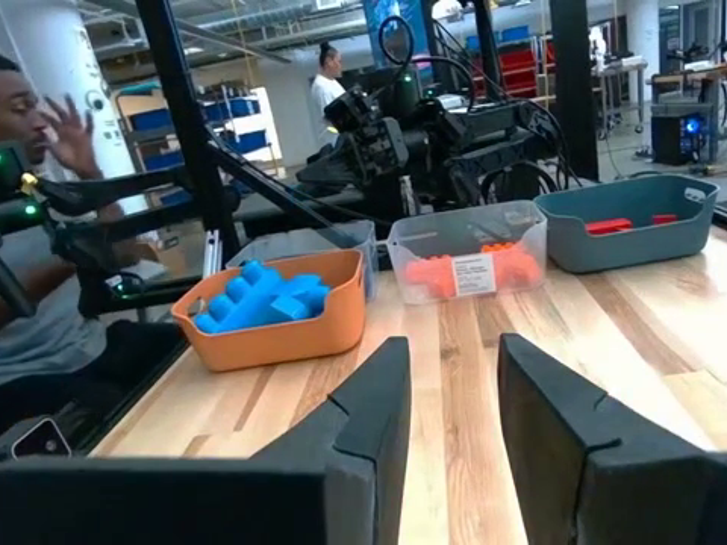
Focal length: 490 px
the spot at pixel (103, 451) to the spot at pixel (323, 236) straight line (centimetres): 43
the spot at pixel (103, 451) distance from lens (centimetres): 45
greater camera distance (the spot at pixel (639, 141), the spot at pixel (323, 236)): spot at pixel (639, 141)
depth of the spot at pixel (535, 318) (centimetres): 52
